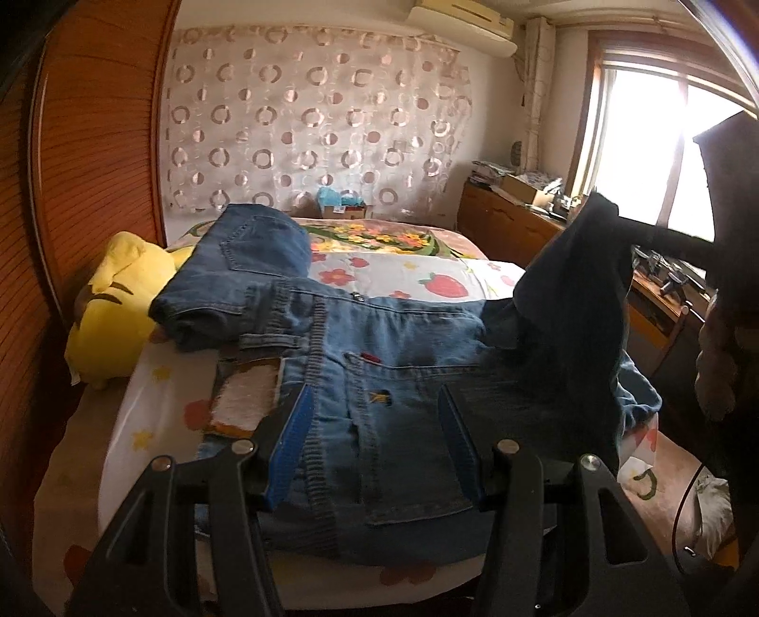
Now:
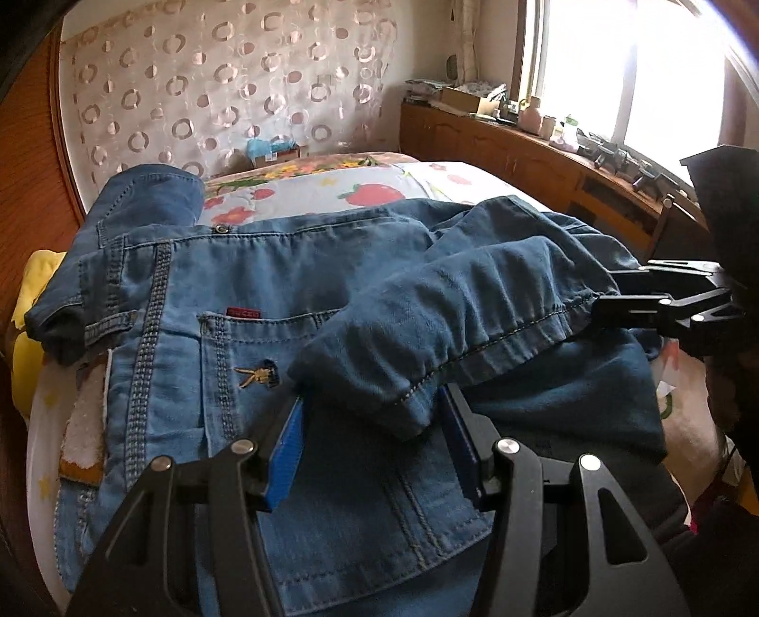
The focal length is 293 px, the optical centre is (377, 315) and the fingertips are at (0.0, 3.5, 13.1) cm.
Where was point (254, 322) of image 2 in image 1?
[376, 365]
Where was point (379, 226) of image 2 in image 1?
[456, 319]
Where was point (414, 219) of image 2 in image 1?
[477, 317]
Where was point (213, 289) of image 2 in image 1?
[351, 338]
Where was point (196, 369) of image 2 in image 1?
[343, 385]
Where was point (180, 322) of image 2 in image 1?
[333, 354]
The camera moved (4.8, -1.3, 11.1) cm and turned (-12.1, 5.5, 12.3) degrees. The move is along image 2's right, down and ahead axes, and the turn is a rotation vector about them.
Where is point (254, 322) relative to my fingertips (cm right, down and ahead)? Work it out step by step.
Match in image 1: (376, 365)
Lens distortion: too large to triangulate
Depth ≈ 15.5 cm
Right of the camera ≈ -6.9 cm
Down from the camera ≈ 0.4 cm
Offset = (right, down, depth) - fingertips = (-6.9, 0.4, 15.5) - (0.0, 3.5, 13.1) = (-6.9, -3.1, 2.4) cm
Would closing now pinch that exact spot? no
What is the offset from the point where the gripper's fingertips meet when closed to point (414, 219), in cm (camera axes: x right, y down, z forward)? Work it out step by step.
Match in image 1: (477, 317)
Lens distortion: too large to triangulate
Depth ≈ 23.7 cm
Right of the camera ≈ 3.2 cm
Down from the camera ≈ -8.1 cm
Offset = (right, down, depth) - fingertips = (3.2, -8.1, 23.7) - (0.0, 3.5, 13.1) = (3.2, -11.6, 10.6) cm
Would closing now pinch that exact spot? no
